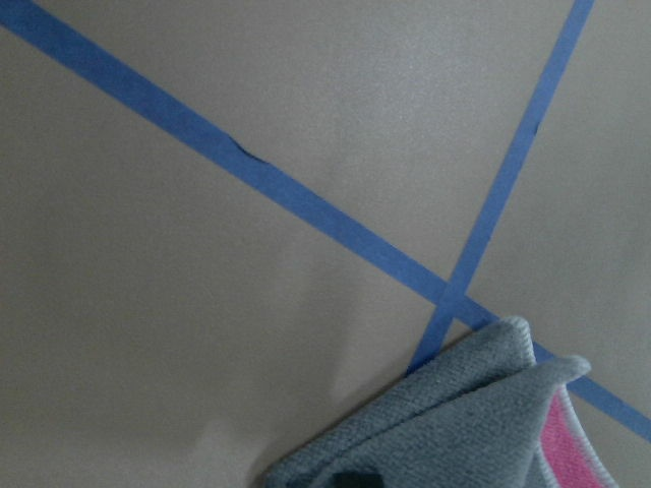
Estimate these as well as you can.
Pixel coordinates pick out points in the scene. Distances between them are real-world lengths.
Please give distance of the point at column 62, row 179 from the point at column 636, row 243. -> The distance is about 25.2 centimeters.
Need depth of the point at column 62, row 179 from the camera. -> It's 13.2 centimeters away.
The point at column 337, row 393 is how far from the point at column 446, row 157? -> Looks like 9.9 centimeters.
